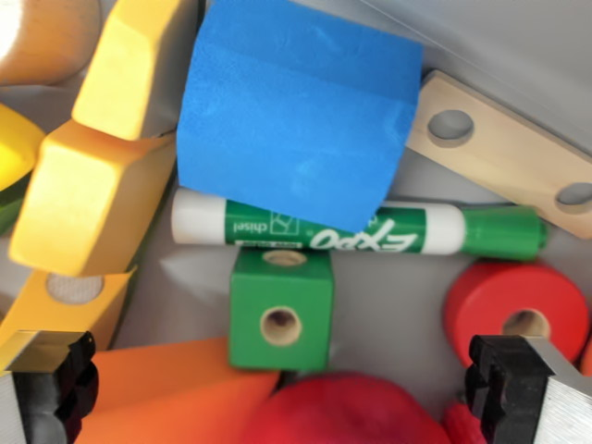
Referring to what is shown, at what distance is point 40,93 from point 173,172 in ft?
0.152

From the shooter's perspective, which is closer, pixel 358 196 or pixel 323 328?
pixel 358 196

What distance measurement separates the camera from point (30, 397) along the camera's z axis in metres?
0.087

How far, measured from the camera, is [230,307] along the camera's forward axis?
14.5 centimetres

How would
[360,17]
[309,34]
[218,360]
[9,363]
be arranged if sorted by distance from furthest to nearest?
[218,360], [360,17], [309,34], [9,363]

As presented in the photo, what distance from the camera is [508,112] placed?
135 millimetres

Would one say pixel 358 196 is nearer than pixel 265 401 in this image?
Yes

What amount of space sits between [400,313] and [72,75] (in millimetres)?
134

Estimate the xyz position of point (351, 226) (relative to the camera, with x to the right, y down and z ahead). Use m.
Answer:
(0.012, 0.002, 0.126)

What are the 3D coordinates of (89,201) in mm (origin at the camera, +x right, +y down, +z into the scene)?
(-52, -5, 116)

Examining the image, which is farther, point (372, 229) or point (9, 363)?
point (372, 229)

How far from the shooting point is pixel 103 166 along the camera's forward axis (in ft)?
0.374

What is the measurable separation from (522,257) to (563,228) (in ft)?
0.071

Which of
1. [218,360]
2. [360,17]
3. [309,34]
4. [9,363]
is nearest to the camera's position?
[9,363]

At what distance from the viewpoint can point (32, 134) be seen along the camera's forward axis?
0.382 ft

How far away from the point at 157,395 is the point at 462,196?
112mm

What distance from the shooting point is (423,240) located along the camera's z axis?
0.499 ft

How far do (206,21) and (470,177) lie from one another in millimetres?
95

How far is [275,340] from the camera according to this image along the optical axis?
14.8 centimetres

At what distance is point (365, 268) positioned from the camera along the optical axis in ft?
0.564

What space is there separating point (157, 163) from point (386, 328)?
100mm

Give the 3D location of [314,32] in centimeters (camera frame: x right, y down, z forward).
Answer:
(0.1, -4.3, 11.2)

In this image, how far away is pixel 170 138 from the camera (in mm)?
141
